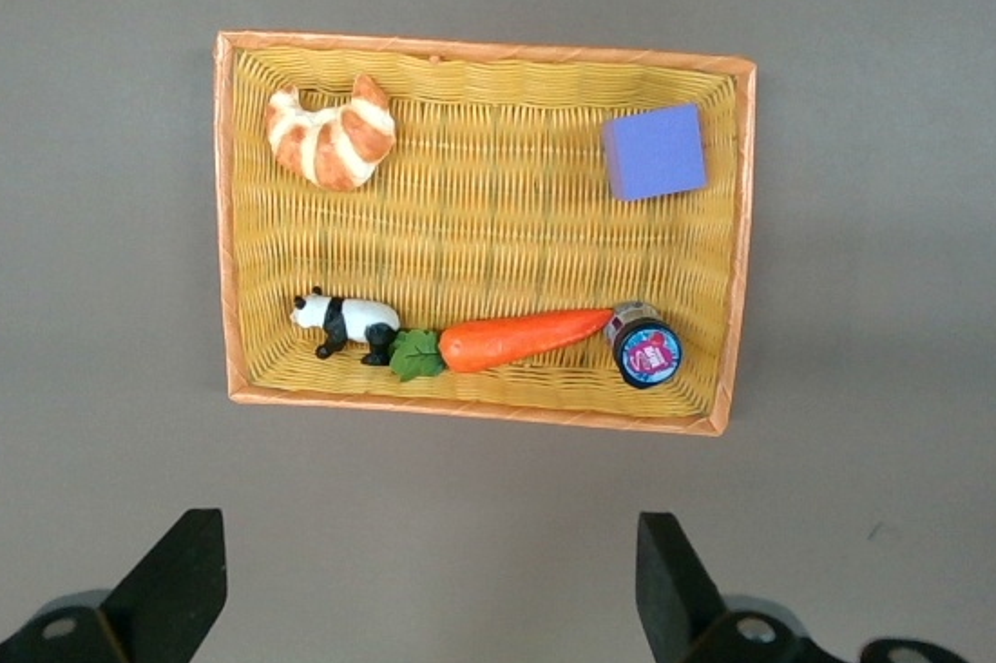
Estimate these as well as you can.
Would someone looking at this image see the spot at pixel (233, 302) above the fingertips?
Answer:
Yes.
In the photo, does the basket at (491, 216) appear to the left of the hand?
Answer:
No.
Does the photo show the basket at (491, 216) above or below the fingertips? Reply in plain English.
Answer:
In the photo, the basket at (491, 216) is above the fingertips.
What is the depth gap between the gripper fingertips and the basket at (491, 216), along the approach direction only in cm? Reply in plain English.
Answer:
That'd be 42.6 cm.
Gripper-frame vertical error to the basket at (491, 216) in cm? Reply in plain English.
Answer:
Move 8.5 cm up.
